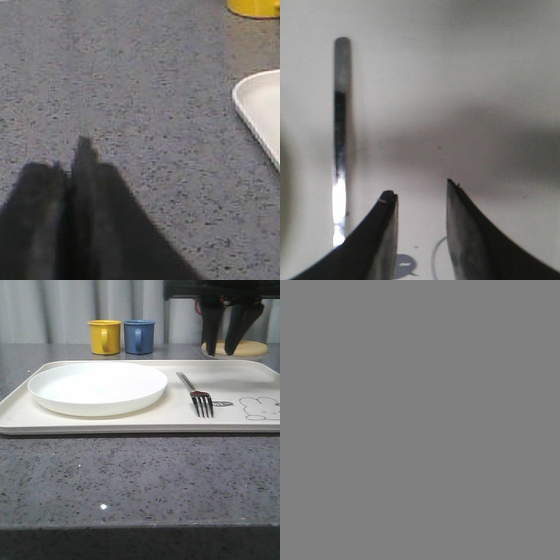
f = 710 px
(1) Looking at this photo, what's the depth of pixel <179, 48>?
Solution: About 0.594 meters
(2) Estimate the distance between the camera and pixel <28, 272>.
Solution: About 0.085 meters
(3) Looking at this photo, what's the depth of pixel <241, 245>?
Solution: About 0.383 meters
